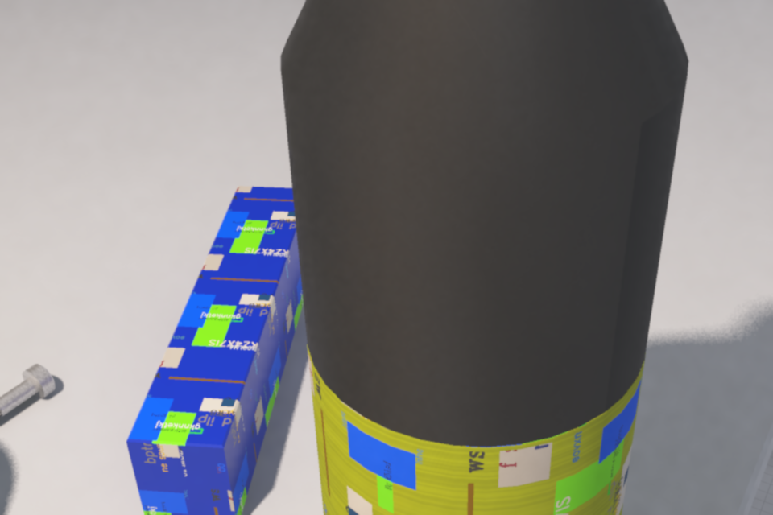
The box near x=222, y=364 vs the spot at x=530, y=503: is the first one farther from the camera?
a. Yes
b. No
-> a
Looking at this photo, is the spot at x=386, y=417 or the spot at x=655, y=323 farther from where the picture was taken?
a. the spot at x=386, y=417
b. the spot at x=655, y=323
-> b
Please determine how far apart the box near x=222, y=364 and the spot at x=386, y=462 are.
a. 55.3 cm
b. 18.8 cm
c. 32.3 cm
-> b
Distance of the spot at x=305, y=389 from the lens?
a. 48.4 cm
b. 6.8 cm
c. 25.2 cm
d. 13.1 cm
-> a
How far back from the lens is the spot at x=386, y=462?
a. 15.4 cm
b. 25.3 cm
c. 9.3 cm
-> b
Need depth of the spot at x=348, y=504 from the camera.
a. 7.2 cm
b. 17.6 cm
c. 11.2 cm
d. 27.6 cm
-> d
depth of the spot at x=282, y=325
a. 30.9 cm
b. 48.6 cm
-> b
